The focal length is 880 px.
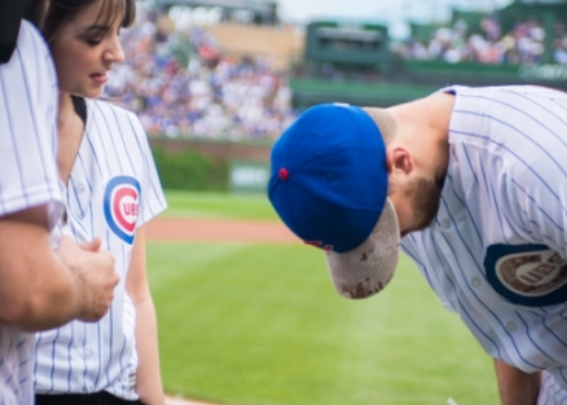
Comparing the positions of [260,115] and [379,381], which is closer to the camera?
[379,381]

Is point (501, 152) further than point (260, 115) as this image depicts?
No

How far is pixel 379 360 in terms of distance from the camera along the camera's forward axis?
24.9ft

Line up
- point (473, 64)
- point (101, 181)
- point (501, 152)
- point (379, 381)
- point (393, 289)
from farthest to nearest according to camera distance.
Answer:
point (473, 64) > point (393, 289) > point (379, 381) > point (101, 181) > point (501, 152)

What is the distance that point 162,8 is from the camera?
47.6 meters

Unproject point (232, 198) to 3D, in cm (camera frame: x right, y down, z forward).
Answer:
(-160, -12, 2786)

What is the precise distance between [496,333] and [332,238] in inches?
19.6

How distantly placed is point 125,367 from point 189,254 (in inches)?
483

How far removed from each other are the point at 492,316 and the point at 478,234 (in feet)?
0.77

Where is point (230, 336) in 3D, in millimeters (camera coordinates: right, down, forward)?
(-496, 1266, 8370)

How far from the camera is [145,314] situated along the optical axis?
246cm

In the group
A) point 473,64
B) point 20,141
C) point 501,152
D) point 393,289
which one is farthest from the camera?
point 473,64

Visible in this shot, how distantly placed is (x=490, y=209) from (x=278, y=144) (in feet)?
1.51

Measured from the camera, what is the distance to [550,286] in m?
1.82

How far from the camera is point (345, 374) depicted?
23.0 ft

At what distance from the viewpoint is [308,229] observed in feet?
6.02

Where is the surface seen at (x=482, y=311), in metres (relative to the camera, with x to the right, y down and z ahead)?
(0.46, 0.25, 2.01)

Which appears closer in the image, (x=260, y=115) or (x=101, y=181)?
(x=101, y=181)

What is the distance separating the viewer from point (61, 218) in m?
1.50

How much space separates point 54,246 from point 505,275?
3.05 ft

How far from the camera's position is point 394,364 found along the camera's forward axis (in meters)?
7.47

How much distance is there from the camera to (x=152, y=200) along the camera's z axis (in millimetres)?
2408

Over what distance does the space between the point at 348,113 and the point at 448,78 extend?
3464 cm
